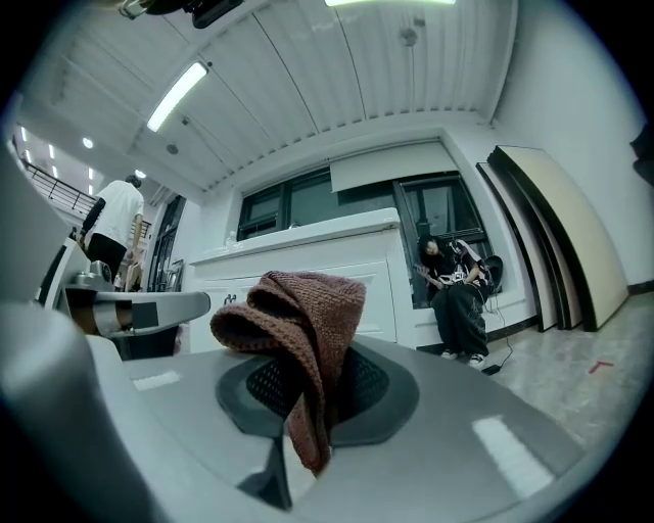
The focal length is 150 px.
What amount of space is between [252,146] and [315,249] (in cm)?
268.4

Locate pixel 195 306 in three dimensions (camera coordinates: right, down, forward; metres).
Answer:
(-0.125, 0.049, 0.117)

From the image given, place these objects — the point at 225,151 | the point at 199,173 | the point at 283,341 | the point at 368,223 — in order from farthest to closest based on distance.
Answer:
the point at 199,173 > the point at 225,151 > the point at 368,223 > the point at 283,341

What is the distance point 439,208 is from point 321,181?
1728mm

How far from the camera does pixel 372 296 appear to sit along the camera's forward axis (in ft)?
1.344

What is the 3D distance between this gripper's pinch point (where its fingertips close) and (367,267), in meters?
0.346

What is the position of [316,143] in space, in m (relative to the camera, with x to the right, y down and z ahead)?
(-0.156, -1.701, 2.023)

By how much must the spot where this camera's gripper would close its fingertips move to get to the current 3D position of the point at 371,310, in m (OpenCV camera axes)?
(0.131, 0.097, 0.296)

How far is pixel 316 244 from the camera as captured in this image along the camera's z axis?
0.509 metres

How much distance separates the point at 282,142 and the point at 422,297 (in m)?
2.909

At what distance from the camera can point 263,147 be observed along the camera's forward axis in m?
2.155

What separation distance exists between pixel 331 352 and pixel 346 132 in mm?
2586

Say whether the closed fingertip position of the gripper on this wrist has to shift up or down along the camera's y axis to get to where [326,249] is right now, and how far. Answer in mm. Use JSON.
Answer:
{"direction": "up", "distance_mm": 73}

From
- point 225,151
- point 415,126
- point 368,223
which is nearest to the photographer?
point 368,223

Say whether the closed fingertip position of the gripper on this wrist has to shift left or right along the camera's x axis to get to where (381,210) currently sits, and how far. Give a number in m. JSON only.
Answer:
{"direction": "right", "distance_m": 0.169}

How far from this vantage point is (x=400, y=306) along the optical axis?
37.9 cm

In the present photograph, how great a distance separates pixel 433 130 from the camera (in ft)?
4.946

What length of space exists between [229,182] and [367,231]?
331.3cm

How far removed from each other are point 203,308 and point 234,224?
2.849 meters

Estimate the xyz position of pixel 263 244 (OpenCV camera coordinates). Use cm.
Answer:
(-23.1, -4.1, 53.6)

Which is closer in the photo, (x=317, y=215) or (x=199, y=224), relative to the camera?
(x=317, y=215)

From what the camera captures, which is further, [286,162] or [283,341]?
[286,162]

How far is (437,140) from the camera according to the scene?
1629 mm

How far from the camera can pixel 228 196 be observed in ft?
8.284

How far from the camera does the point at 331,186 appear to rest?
7.173 ft

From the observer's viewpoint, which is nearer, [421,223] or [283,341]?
[283,341]

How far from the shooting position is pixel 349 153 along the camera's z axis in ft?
6.733
